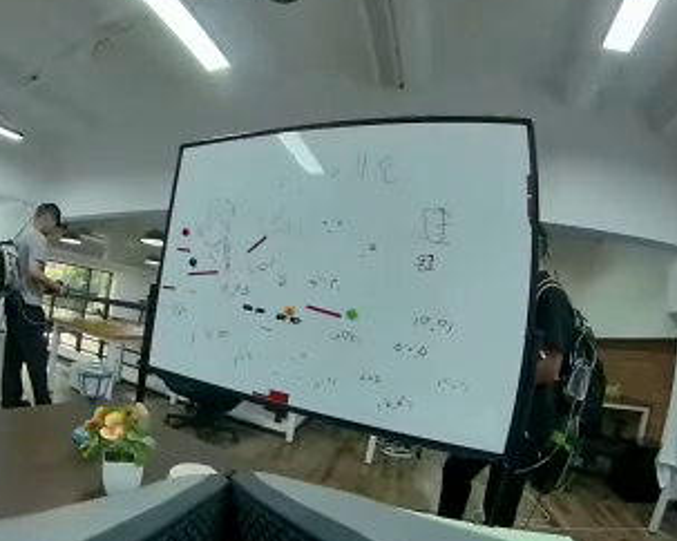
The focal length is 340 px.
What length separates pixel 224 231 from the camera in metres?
1.10

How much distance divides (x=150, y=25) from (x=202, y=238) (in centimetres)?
297.0

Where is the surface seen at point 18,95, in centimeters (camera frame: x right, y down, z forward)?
(-408.9, -265.1, 308.0)

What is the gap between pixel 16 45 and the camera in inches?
92.33

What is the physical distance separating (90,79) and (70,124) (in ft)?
4.24

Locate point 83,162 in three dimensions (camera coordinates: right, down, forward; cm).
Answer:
(-355.3, -172.8, 393.4)

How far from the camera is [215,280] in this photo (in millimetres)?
1076

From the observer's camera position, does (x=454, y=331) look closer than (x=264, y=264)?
Yes

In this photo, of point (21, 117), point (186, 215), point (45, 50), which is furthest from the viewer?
point (21, 117)

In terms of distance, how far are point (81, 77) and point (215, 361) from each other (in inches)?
170.46

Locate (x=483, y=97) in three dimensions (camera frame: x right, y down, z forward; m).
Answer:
(1.360, -1.549, 3.007)

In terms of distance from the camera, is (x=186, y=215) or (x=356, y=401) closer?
(x=356, y=401)

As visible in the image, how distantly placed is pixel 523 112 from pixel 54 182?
19.969 ft

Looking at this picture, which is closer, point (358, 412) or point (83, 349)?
point (358, 412)

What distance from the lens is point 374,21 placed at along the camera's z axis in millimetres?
2466

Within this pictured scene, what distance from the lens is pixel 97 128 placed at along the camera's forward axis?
397.0 centimetres

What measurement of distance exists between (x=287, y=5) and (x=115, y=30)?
1.74m

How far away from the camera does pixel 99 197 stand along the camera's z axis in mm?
3726

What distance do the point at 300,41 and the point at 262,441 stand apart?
11.733ft

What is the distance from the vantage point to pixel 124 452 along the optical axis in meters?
0.42

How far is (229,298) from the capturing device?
1.05 meters

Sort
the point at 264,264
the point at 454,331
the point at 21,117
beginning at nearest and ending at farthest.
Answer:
the point at 454,331 < the point at 264,264 < the point at 21,117

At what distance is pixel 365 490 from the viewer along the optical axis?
206.6 cm
